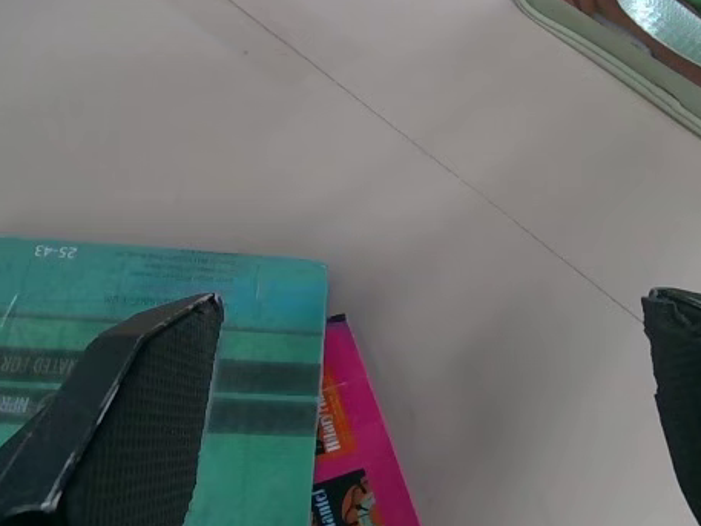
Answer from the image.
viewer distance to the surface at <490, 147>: 0.321 metres
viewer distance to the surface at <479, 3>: 0.390 metres
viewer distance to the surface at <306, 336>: 0.193 metres
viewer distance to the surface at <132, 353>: 0.073 metres
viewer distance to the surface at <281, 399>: 0.180 metres
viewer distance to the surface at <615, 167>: 0.329 metres
